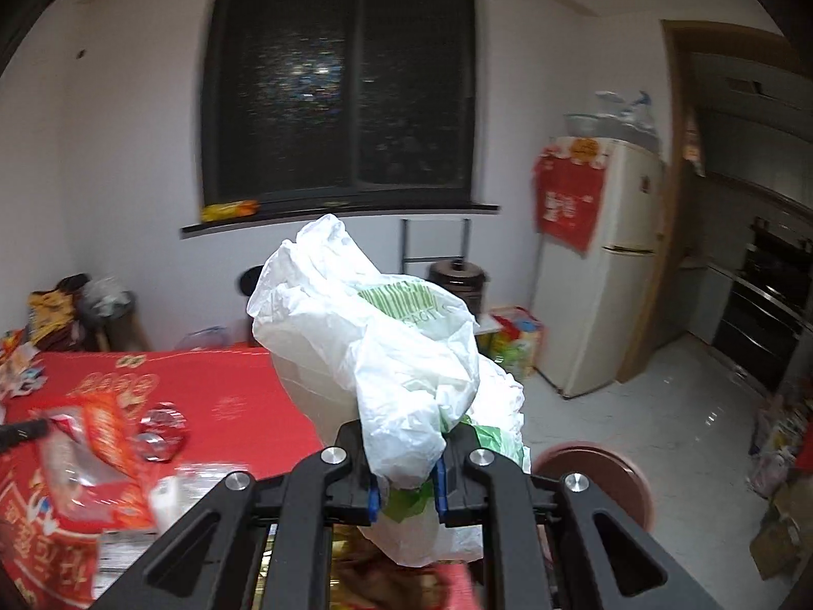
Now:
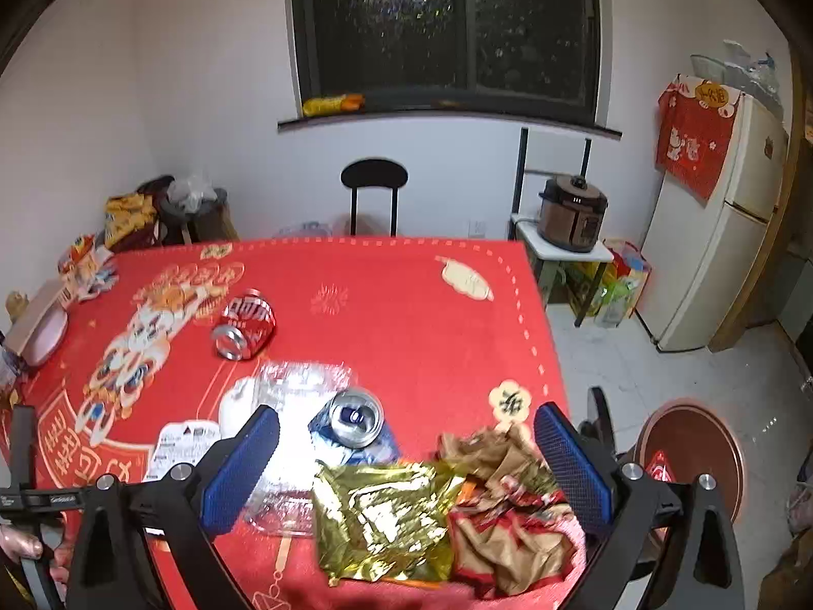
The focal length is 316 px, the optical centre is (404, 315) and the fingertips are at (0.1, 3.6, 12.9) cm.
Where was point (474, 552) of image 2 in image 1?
[359, 594]
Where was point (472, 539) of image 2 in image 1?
[356, 584]
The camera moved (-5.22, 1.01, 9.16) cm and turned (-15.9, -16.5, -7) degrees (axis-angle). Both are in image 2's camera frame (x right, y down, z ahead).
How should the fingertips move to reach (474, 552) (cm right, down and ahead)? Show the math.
In image 1: (359, 594)
Lens distortion: too large to triangulate
Depth by eye ~ 18.5 cm
Right of the camera ~ 5.4 cm
Down from the camera ~ 18.1 cm
From the fingertips = (right, down, depth) - fingertips = (5.4, 18.1, 18.5) - (0.1, 3.6, 12.9) = (5.3, 14.5, 5.6) cm
Between the fingers? no
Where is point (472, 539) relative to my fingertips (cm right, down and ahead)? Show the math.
In image 1: (356, 584)
Lens distortion: too large to triangulate
Depth by eye ~ 19.2 cm
Right of the camera ~ 5.2 cm
Down from the camera ~ 17.1 cm
From the fingertips = (right, down, depth) - fingertips = (5.2, 17.1, 19.2) - (0.1, 3.6, 12.9) = (5.1, 13.5, 6.3) cm
Between the fingers? no
